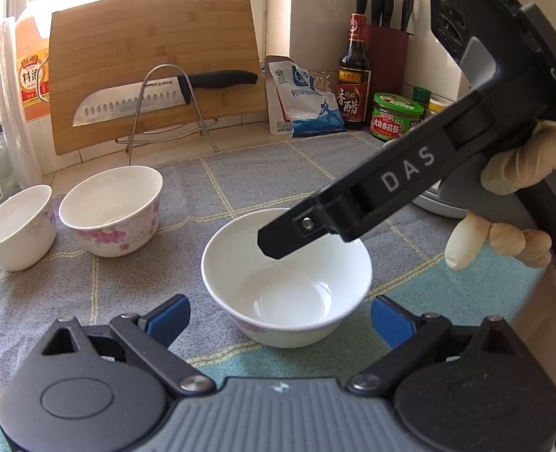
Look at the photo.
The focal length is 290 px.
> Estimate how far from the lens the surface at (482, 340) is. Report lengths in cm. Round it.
7 centimetres.
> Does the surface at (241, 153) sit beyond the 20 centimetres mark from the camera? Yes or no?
Yes.
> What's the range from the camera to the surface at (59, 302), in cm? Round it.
20 centimetres.
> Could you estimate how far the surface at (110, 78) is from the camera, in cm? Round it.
35 centimetres.
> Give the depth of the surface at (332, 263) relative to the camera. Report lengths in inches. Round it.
8 inches.
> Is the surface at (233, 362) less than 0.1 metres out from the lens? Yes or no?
No.
